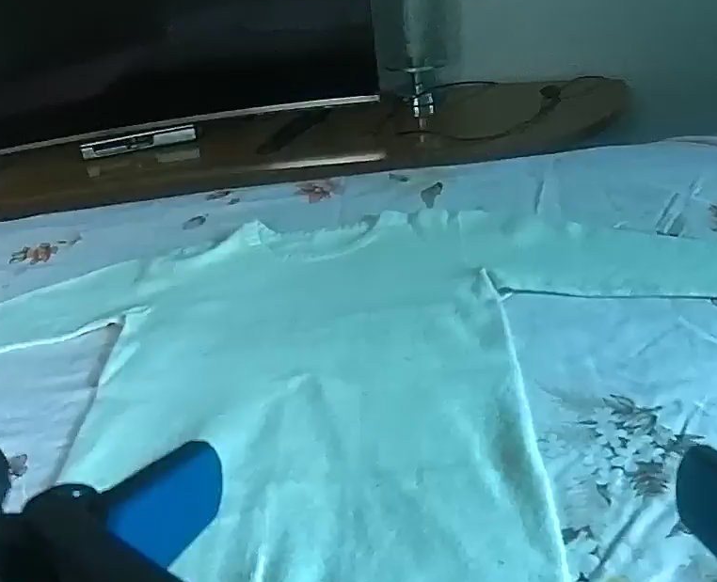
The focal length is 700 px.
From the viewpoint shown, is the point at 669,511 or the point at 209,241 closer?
the point at 669,511

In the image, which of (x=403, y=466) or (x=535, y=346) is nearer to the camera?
(x=403, y=466)

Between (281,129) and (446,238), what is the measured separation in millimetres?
752

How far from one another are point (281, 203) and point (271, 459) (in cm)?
46.5

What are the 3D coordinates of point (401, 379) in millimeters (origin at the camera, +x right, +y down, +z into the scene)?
(34, 72, 566)

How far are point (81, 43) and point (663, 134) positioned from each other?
1.34 metres

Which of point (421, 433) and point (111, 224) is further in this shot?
point (111, 224)

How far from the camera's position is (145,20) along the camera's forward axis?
1.29m

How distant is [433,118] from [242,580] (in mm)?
1132

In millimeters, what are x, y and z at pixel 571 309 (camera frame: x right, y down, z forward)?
(193, 17, 619)

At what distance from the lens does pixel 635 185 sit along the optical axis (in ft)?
2.66

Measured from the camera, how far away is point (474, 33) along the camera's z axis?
4.885 ft

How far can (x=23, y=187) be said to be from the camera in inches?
57.34

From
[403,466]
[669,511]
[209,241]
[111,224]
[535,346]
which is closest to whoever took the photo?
[669,511]

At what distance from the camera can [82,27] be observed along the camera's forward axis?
1311mm

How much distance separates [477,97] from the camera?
1.47m

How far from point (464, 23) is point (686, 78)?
0.54 meters

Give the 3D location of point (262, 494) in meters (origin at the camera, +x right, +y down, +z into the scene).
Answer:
(-0.070, 0.142, 0.479)

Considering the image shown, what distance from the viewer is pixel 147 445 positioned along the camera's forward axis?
1.768 ft

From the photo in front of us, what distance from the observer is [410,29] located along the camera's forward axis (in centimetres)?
138.8

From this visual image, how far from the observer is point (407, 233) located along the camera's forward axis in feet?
2.55

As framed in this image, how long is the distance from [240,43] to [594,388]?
3.444ft

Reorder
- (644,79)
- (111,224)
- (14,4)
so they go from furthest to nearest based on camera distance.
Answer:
(644,79) → (14,4) → (111,224)
